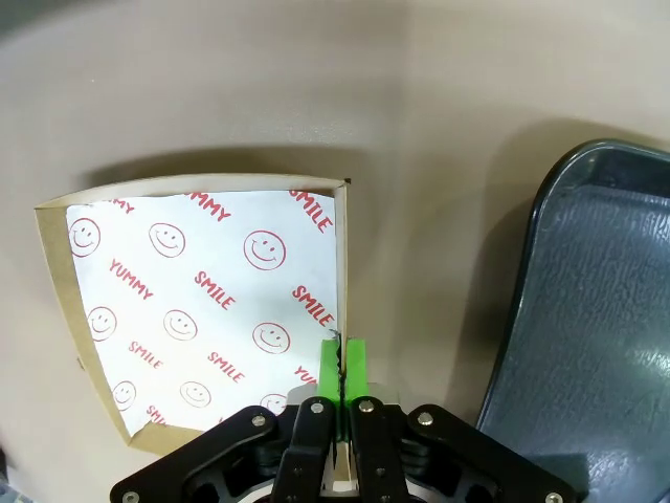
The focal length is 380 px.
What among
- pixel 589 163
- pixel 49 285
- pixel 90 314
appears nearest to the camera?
pixel 589 163

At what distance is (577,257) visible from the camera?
0.138 meters

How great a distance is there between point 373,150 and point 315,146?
2.2cm

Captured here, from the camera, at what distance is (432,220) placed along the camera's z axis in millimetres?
147

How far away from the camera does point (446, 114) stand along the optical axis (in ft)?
0.427

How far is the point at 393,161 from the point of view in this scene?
0.139 m

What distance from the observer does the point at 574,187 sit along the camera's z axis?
0.126 metres

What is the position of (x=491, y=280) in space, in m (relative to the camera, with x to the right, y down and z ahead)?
(0.067, 0.009, 0.155)

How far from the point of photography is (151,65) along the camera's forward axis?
130 millimetres

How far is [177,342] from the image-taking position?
6.77 inches

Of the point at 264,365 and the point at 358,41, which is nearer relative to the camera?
the point at 358,41

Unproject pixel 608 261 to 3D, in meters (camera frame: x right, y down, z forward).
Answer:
(0.121, 0.001, 0.138)

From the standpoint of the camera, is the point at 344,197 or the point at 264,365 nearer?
the point at 344,197

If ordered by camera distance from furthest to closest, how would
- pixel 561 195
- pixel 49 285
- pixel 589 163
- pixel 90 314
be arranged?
pixel 49 285 > pixel 90 314 > pixel 561 195 > pixel 589 163

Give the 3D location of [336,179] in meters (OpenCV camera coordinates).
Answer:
(0.000, -0.031, 0.143)

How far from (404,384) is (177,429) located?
0.127m

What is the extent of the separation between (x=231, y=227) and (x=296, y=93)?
0.058 metres

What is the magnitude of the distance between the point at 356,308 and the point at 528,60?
12.6 cm

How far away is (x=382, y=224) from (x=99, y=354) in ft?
0.503

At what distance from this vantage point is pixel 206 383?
0.180 meters

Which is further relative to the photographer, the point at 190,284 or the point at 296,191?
the point at 190,284

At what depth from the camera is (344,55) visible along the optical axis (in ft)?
0.410

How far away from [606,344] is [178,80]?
231 millimetres
